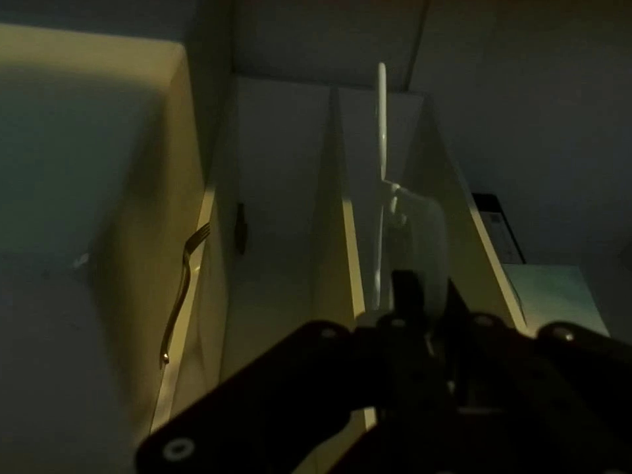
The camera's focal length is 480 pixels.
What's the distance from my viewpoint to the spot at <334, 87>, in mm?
It's 901 millimetres away.
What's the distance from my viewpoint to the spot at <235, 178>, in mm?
It's 947 millimetres away.
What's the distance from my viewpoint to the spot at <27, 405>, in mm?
It's 322 millimetres away.
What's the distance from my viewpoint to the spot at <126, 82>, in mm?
It's 373 millimetres away.
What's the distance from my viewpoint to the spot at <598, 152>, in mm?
It's 1036 millimetres away.
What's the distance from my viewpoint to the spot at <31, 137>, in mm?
It's 310 millimetres away.
